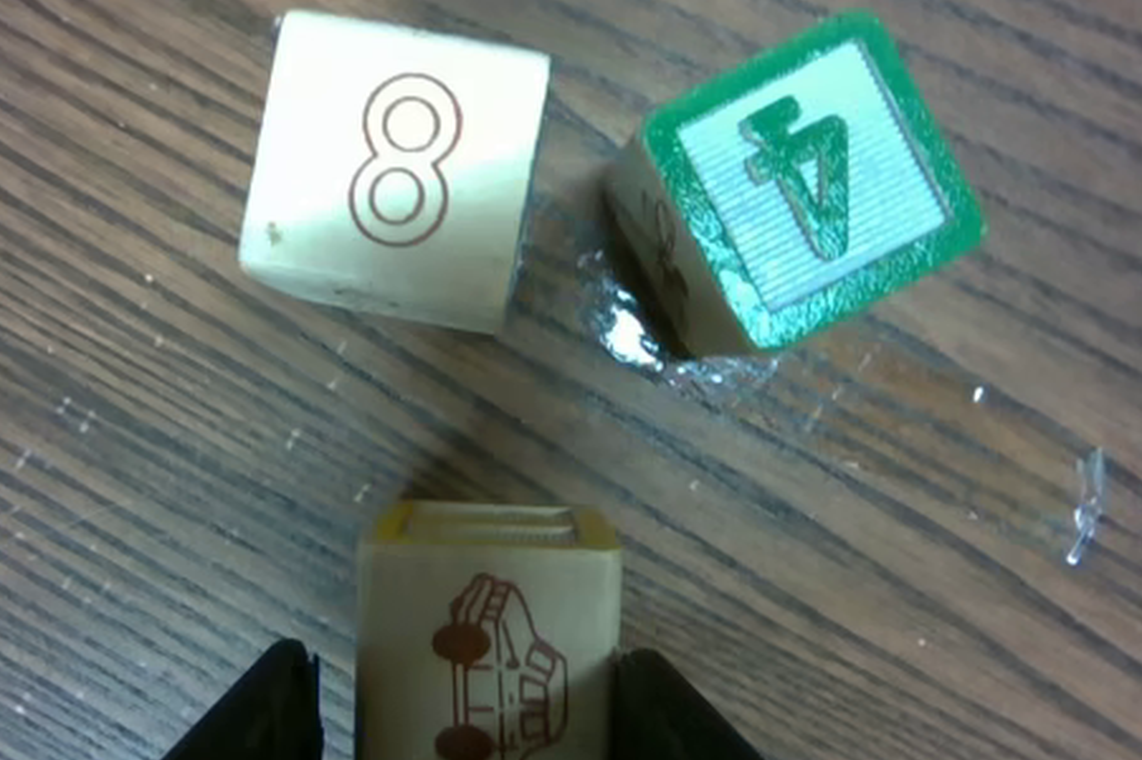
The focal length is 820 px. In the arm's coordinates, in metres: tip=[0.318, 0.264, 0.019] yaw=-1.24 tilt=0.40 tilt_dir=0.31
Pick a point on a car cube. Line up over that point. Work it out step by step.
Car cube: pixel (482, 659)
Spot straight below the gripper: (484, 690)
Gap right in the image ≈ 0.000 m
Gap up in the image ≈ 0.007 m
Image right, in the arm's axes = (cos(yaw), sin(yaw)) = (cos(-1.24), sin(-1.24)) = (0.325, -0.946)
Image up, in the arm's axes = (-sin(yaw), cos(yaw)) = (0.946, 0.325)
Move = gap right × image right + gap up × image up = 0.000 × (0.325, -0.946) + 0.007 × (0.946, 0.325) = (0.007, 0.002) m
Goal = tip + move = (0.318, 0.264) + (0.007, 0.002) = (0.325, 0.266) m
Distance to move = √(0.007² + 0.002²) = 0.007 m
Already lined up (within 0.02 m)? 0.007 < 0.02, so yes
